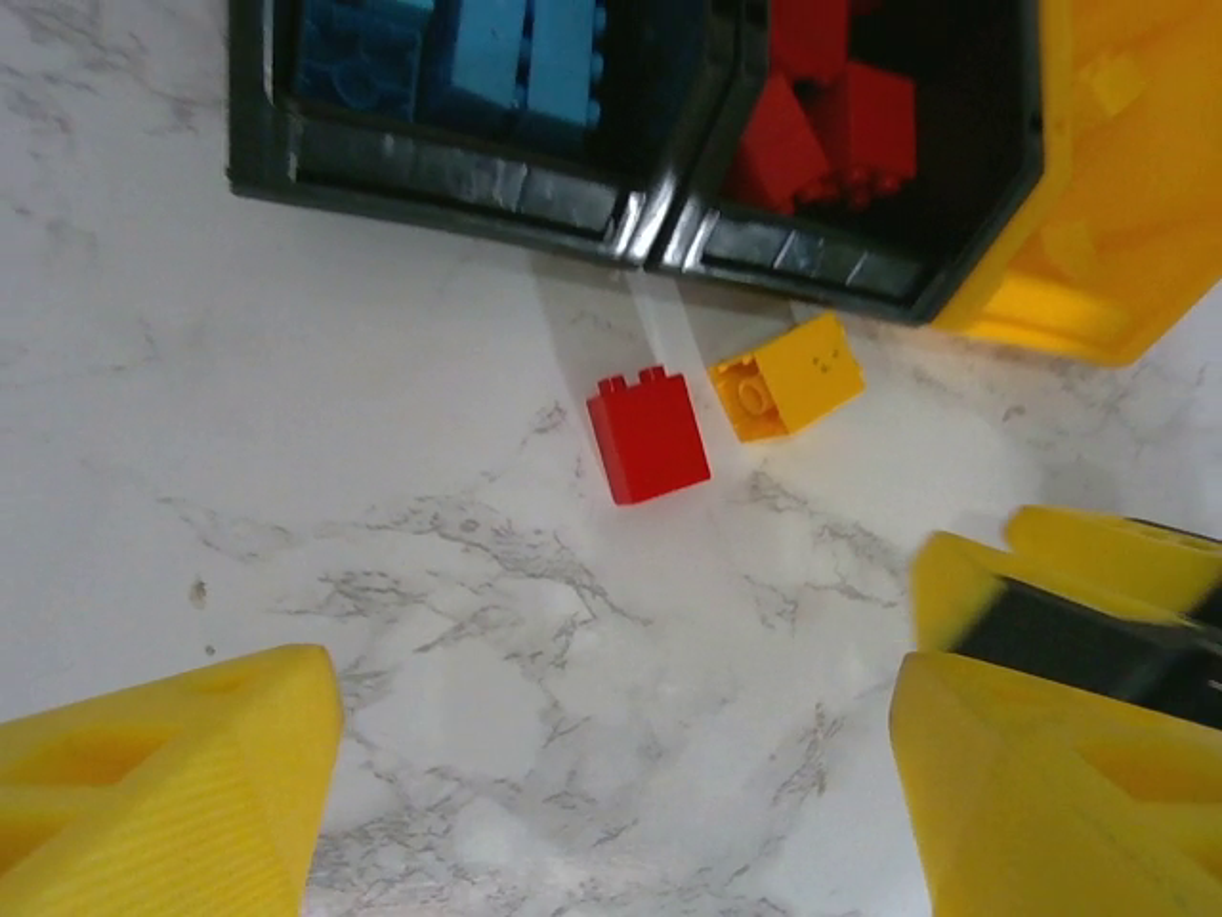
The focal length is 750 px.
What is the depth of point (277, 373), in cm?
21.9
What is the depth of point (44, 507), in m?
0.194
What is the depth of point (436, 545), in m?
0.234
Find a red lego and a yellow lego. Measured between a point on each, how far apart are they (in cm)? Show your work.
Red lego: pixel (646, 430), depth: about 24.9 cm
Yellow lego: pixel (774, 390), depth: about 25.1 cm
Gap in the image plane: about 4.5 cm
Depth gap = 25.1 - 24.9 = 0.2 cm
Total distance = sqrt(gap in the image plane^2 + depth gap^2) = sqrt(4.5^2 + 0.2^2) = 4.5 cm
